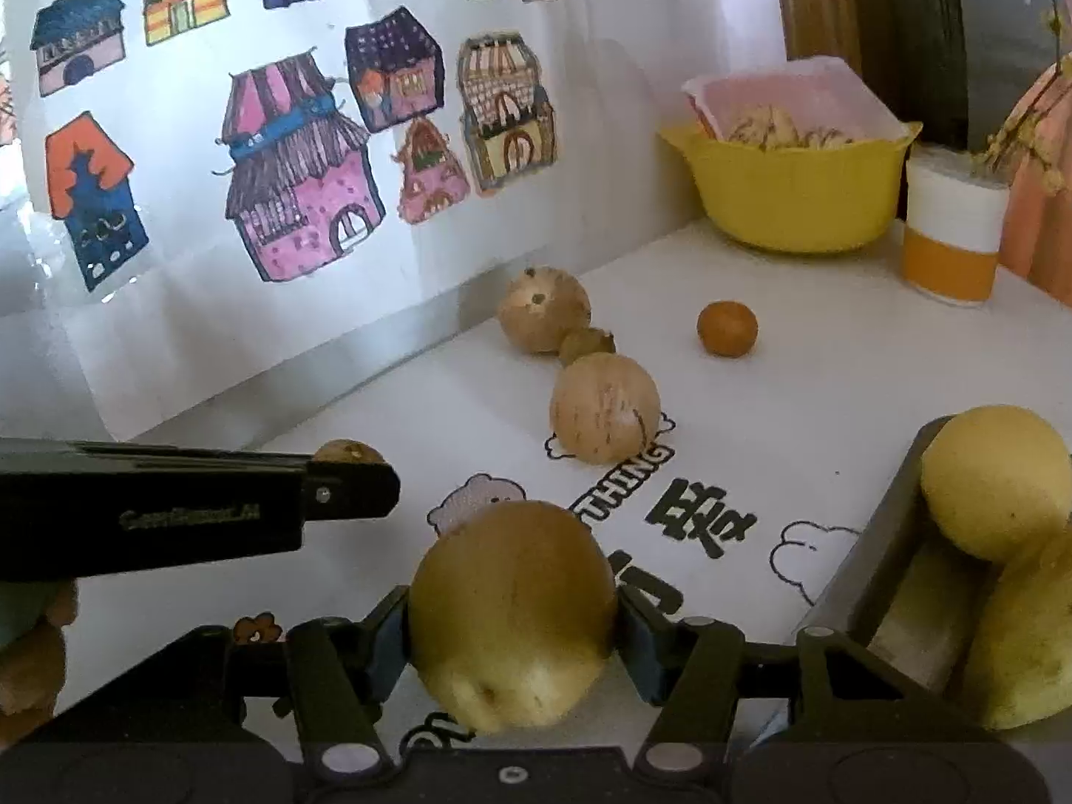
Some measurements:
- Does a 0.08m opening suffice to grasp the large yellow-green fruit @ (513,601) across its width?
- Yes.
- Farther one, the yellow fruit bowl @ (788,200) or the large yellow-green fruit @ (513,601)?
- The yellow fruit bowl.
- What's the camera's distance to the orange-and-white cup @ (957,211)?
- About 0.247m.
